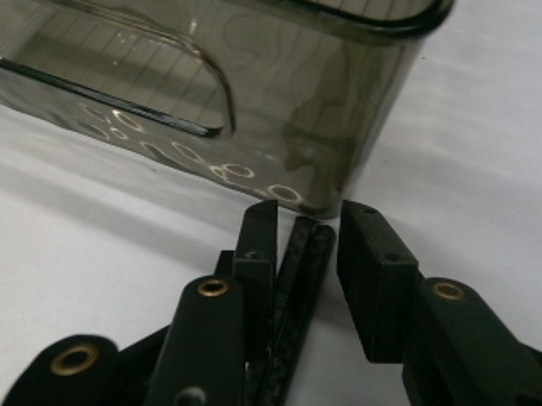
1. Between pixel (156, 210) and the black chopsticks at (298, 279), which is at greater depth?
pixel (156, 210)
2. Please report the distance between the lens and pixel (524, 73). Report lengths in cm.
14.5
3. how far away is pixel (453, 264) from the camera in this shot
Report lengths in cm.
11.5
4. What depth would a depth sensor at the camera report for pixel (99, 213)? Report lengths in cm.
12.6
5. Looking at this photo, what's the depth of pixel (334, 82)? Report lengths in cm.
6.5
6. So how far away from us is pixel (160, 261) in this picture? Report lengths in cm.
11.7
7. Compute the depth of pixel (488, 107) in camera coordinates. Report lengths in cm.
13.9
8. How far are pixel (160, 261) and the black chopsticks at (298, 279) from each other? Report lengths in cm.
4.8
